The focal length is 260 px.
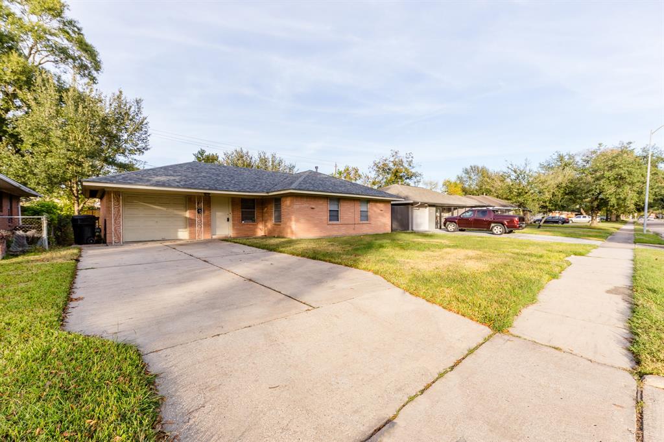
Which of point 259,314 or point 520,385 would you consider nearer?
point 520,385

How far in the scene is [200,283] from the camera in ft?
17.4

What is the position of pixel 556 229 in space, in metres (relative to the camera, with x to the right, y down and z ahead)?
(19.69, 0.77, 23.08)

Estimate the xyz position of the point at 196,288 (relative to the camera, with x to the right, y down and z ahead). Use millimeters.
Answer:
(-2578, 1274, 4996)

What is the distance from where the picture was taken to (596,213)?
33.2 metres

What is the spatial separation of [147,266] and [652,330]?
9457mm

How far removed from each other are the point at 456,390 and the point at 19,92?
88.2ft

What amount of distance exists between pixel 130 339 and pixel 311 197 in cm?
1194

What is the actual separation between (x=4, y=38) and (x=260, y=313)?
27924mm

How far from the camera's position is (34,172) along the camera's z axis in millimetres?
15141

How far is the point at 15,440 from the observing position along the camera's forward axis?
1.52m

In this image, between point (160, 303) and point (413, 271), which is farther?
point (413, 271)

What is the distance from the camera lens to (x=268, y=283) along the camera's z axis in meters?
5.34

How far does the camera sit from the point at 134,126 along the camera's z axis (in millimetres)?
19438

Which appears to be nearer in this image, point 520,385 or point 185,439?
point 185,439

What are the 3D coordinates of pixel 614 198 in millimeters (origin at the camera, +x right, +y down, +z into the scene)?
(28742, -2277, 26797)

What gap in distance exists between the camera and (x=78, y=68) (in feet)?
67.1

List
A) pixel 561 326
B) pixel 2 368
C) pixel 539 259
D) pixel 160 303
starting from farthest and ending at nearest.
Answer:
pixel 539 259, pixel 160 303, pixel 561 326, pixel 2 368

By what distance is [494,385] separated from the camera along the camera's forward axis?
2248mm

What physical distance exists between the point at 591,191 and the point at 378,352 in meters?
39.0

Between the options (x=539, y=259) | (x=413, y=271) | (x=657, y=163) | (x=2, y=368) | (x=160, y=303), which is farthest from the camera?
(x=657, y=163)

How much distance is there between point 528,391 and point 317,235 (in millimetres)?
12926

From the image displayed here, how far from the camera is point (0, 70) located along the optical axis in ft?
54.0
